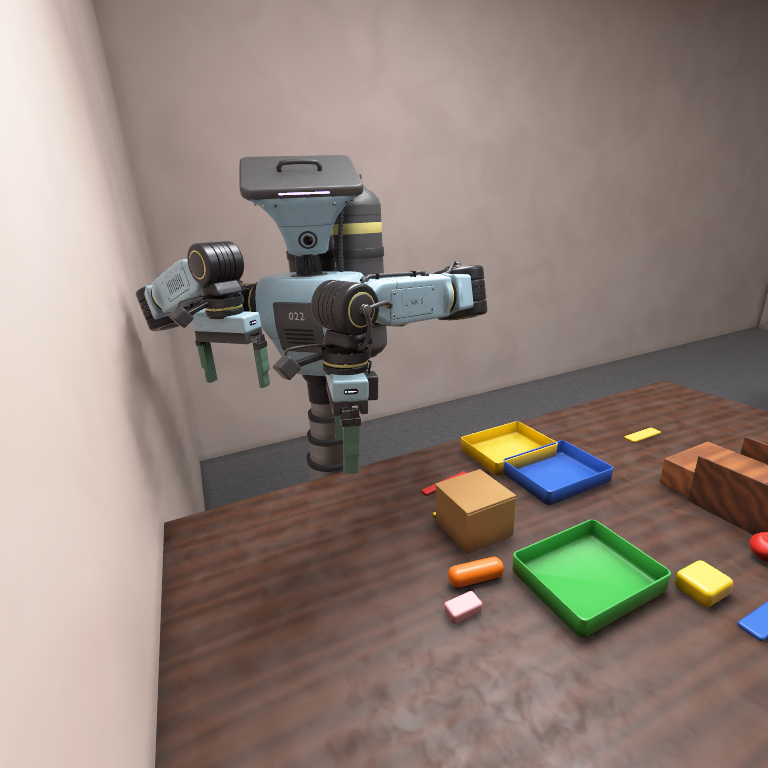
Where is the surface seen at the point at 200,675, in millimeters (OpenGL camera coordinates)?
(-235, -373, -544)

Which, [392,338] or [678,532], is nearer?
[678,532]

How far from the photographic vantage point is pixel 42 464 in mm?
330

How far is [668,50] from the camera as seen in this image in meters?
3.171

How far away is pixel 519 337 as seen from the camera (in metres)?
3.404

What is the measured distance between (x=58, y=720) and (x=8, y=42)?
66.2cm

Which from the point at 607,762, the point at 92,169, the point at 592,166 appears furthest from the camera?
the point at 592,166

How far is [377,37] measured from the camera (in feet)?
7.608

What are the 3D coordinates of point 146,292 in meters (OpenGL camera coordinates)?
(-0.473, 0.182, -0.845)

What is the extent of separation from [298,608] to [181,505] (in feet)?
2.311

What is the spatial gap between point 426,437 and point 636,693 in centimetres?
225.9

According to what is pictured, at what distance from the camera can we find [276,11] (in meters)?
2.095

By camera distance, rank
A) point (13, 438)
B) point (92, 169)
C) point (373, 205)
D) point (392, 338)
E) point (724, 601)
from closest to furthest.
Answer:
point (13, 438) → point (724, 601) → point (92, 169) → point (373, 205) → point (392, 338)

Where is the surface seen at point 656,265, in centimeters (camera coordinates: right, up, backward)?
(246.0, 107.0, -383.5)

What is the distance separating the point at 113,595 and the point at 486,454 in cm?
78.0

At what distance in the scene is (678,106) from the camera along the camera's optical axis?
3.378 metres

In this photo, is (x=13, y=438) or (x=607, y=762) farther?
(x=607, y=762)

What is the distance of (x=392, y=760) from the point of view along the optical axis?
447 millimetres

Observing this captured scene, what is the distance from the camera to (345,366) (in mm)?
566

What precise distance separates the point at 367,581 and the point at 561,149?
3.349 meters

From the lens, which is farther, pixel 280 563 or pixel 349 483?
pixel 349 483

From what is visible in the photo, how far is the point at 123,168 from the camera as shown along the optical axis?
62.40 inches

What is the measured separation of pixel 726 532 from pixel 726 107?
14.812 ft
